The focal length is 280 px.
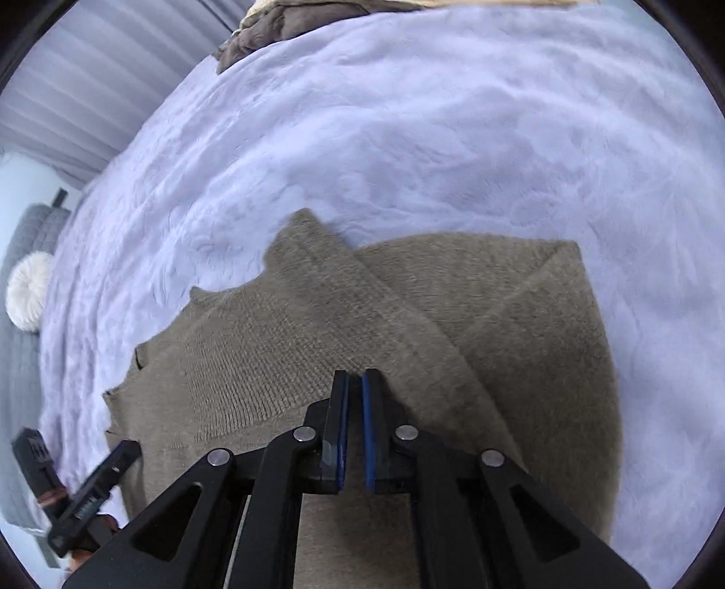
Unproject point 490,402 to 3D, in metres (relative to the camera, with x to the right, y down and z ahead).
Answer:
(0.051, 0.035, 0.093)

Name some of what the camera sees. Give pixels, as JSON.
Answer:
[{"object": "white fluffy round pillow", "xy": [30, 290]}]

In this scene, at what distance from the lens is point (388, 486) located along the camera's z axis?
0.063 metres

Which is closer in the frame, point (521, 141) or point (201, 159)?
point (521, 141)

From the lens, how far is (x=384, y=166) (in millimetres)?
122

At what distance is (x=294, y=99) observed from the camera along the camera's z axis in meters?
0.173

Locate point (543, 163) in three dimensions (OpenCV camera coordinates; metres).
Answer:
(0.085, -0.065, 0.092)

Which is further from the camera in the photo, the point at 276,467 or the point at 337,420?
the point at 337,420

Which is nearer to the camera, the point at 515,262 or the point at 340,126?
the point at 515,262

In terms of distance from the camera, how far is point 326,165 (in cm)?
13.7

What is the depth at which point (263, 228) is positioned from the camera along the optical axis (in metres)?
0.153

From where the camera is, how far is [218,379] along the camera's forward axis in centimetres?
15.0

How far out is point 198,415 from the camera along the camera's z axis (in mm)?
152

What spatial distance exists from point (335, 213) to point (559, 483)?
160 mm

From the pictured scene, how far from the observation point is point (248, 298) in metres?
0.154

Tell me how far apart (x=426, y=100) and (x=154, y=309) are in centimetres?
27.3

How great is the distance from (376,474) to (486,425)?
51mm

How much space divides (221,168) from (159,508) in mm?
246
